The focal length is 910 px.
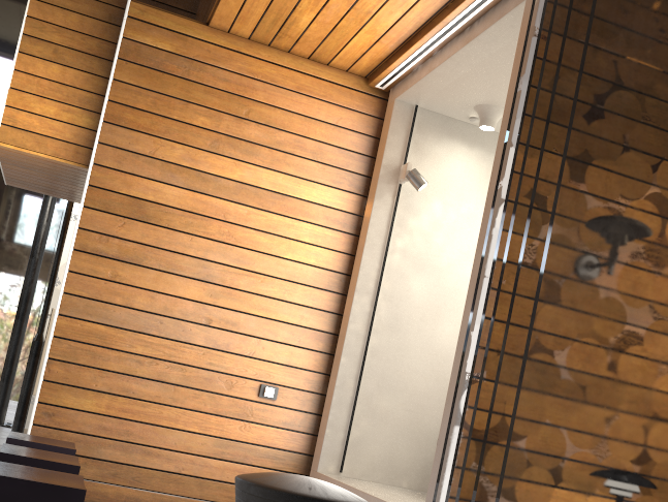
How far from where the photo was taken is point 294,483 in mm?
1667

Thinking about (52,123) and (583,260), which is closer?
(583,260)

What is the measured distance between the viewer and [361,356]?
19.1 ft

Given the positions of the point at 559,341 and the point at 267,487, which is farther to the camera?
the point at 267,487

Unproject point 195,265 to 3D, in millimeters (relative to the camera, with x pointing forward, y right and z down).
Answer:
(5747, -864, 96)

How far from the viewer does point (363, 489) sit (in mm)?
4977

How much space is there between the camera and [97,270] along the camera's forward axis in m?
5.57

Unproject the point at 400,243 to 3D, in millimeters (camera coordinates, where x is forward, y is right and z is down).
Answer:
(5972, 429, -47)

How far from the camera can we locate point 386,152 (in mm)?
6016

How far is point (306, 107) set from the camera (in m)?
6.08

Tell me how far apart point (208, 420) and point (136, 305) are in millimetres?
841

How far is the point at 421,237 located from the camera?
6.02 metres

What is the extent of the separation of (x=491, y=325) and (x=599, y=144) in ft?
1.09

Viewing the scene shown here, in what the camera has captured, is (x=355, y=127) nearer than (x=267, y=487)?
No

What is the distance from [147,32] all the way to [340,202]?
159 cm

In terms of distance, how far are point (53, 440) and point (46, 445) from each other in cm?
34

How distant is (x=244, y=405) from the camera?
5.73m

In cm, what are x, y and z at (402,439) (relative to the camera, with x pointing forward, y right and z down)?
(583, 44, 122)

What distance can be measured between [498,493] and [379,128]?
5007 mm

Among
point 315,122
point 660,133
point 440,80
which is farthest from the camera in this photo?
point 315,122

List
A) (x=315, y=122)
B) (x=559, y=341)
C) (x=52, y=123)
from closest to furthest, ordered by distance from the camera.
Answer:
(x=559, y=341)
(x=315, y=122)
(x=52, y=123)

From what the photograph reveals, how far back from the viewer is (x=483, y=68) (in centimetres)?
531

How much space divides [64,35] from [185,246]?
2141 millimetres
